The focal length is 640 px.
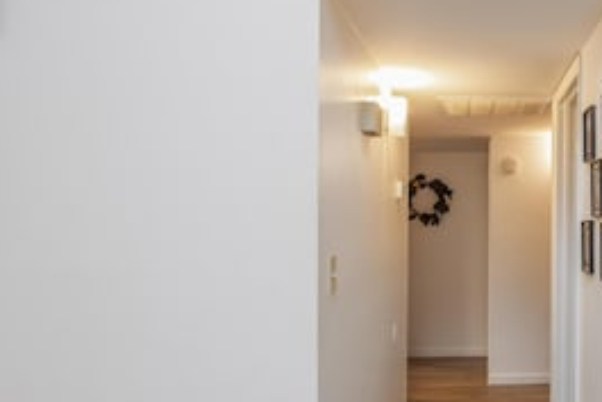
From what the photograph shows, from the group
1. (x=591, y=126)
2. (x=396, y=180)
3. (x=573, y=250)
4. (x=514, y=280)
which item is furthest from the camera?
(x=514, y=280)

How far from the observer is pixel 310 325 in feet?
5.98

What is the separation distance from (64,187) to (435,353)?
498 cm

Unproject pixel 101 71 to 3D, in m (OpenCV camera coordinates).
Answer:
(-0.53, -0.36, 1.95)

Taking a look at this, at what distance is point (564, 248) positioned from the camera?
3.18 m

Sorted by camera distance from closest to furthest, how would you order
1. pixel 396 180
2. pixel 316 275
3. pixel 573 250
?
1. pixel 316 275
2. pixel 573 250
3. pixel 396 180

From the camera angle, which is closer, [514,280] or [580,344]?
[580,344]

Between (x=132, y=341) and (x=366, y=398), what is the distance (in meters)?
1.11

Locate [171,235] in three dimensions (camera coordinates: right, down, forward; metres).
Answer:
(-0.34, 0.10, 1.90)

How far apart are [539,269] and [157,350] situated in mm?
3898

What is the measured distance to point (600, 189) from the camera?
2.02 metres

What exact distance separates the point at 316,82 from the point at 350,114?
0.51m

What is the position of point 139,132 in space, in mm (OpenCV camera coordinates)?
(-426, -188, 1926)

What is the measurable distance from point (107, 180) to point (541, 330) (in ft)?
13.3

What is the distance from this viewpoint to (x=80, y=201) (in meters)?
1.96

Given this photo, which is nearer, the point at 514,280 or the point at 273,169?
the point at 273,169

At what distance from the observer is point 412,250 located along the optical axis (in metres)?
6.36

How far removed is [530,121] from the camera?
450cm

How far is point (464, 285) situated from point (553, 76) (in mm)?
3654

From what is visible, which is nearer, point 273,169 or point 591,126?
point 273,169

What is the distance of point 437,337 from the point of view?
6266mm

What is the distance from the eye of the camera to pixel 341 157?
219 centimetres

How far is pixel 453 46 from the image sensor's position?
8.25ft
